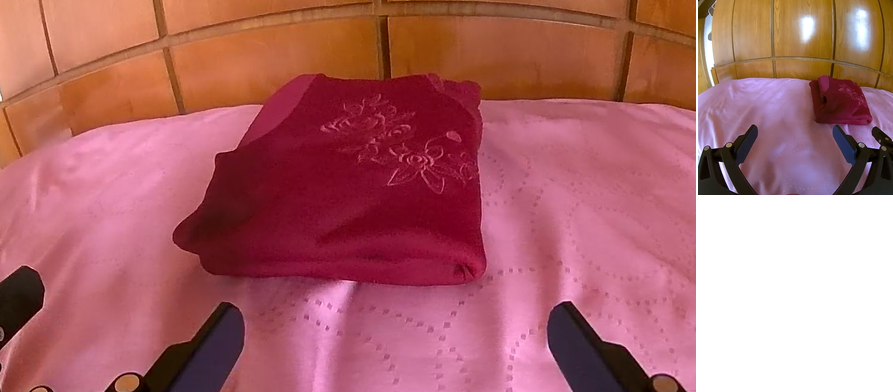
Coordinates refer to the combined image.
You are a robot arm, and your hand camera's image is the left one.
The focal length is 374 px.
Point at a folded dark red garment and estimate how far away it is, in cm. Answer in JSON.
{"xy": [346, 192], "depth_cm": 25.3}
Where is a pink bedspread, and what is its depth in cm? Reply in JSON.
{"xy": [605, 283], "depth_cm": 23.6}
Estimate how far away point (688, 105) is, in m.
0.508
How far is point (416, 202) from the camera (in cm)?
25.0
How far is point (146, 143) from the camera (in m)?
0.485
